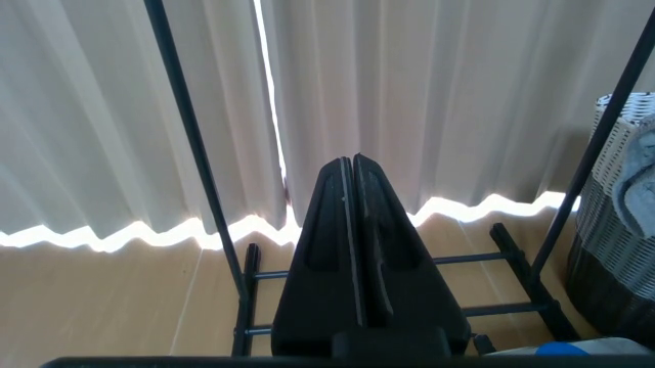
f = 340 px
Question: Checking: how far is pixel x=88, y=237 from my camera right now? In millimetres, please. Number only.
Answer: 1086

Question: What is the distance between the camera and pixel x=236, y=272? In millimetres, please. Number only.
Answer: 780

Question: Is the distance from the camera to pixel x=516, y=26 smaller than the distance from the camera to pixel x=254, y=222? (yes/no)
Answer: Yes

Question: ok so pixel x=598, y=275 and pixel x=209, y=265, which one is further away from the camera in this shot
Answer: pixel x=209, y=265

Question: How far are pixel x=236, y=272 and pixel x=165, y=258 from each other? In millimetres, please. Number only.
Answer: 382

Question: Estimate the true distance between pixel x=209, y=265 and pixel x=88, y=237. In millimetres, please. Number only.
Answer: 436

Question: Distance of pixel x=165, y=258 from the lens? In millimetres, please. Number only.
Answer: 1033

